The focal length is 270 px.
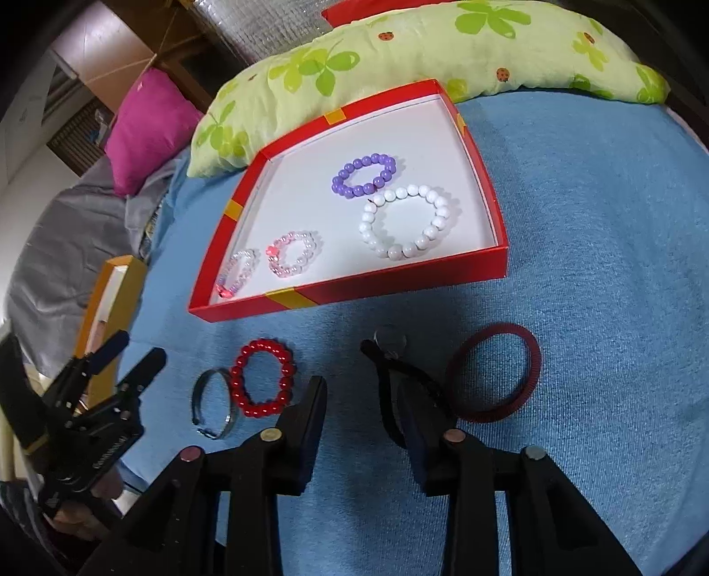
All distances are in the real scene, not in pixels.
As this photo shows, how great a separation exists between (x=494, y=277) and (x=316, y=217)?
161mm

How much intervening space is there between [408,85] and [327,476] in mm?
387

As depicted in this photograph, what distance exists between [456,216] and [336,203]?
0.108 meters

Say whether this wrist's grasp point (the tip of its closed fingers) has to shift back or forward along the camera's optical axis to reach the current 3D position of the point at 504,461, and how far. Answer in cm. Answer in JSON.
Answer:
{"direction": "back", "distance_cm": 6.1}

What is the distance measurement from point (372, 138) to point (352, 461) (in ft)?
0.974

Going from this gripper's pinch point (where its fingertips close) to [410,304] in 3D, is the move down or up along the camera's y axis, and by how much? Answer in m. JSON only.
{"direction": "up", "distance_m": 0.041}

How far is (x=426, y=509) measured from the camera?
0.110 meters

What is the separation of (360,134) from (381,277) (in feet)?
0.724

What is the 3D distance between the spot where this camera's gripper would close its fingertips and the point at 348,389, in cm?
3.1

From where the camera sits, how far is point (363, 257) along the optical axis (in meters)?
0.190

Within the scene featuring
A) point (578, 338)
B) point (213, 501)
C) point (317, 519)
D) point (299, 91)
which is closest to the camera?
point (213, 501)

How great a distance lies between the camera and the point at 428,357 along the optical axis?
0.472ft

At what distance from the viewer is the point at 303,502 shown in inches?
5.46

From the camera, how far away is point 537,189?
153 millimetres

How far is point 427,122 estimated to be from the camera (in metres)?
0.228

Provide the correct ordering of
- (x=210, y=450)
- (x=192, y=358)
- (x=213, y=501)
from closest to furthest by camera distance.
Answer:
(x=213, y=501) < (x=210, y=450) < (x=192, y=358)

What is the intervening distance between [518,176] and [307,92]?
0.294 meters

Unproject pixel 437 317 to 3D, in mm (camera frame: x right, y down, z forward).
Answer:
(44, 3, 151)

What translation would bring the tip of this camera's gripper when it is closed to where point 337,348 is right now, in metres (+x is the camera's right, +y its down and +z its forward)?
(-0.015, -0.014, 0.042)

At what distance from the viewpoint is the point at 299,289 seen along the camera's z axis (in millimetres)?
170

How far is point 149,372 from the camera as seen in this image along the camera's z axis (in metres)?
0.157

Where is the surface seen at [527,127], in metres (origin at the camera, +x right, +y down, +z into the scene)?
(0.162, -0.179, 0.179)

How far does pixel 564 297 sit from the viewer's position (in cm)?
12.0

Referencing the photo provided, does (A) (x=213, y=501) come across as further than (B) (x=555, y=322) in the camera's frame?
No

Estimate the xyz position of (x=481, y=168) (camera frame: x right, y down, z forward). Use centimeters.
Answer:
(8.0, -9.5, 14.8)

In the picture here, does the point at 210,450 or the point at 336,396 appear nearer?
the point at 336,396

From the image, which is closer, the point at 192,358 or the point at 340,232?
the point at 340,232
